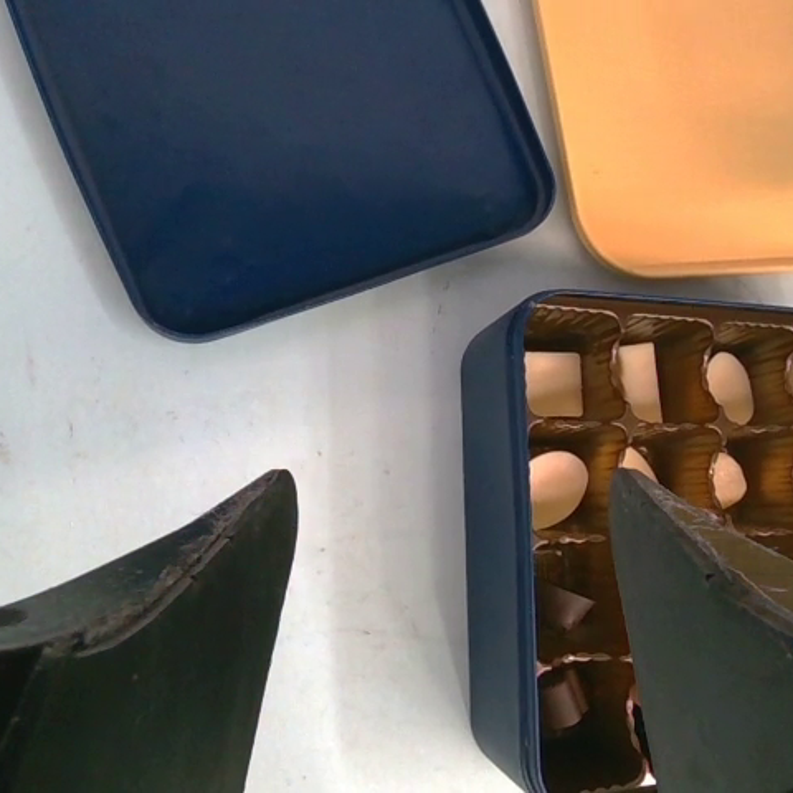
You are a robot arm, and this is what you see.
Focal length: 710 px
Gust hitting the yellow tray near (765, 116) on its centre-facing side: would it move left or right in the photo? right
Using clock directions with 12 straight ahead, is the yellow tray near (765, 116) nearer 3 o'clock or 9 o'clock for someone behind the camera facing the same way? 3 o'clock
